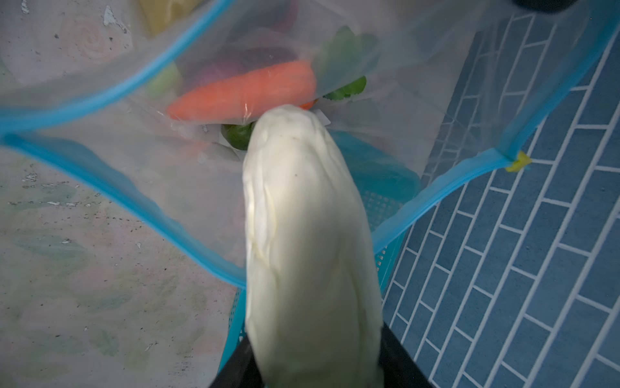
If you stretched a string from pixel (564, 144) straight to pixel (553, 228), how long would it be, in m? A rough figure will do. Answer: Around 0.14 m
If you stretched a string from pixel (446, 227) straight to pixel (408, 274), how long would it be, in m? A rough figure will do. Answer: Around 0.15 m
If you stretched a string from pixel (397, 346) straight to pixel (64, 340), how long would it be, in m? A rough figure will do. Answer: Around 0.39 m
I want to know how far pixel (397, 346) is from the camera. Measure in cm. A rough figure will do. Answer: Around 8 cm
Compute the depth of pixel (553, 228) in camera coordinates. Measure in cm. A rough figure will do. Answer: Around 37 cm
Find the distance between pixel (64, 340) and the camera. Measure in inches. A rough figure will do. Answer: Around 10 in
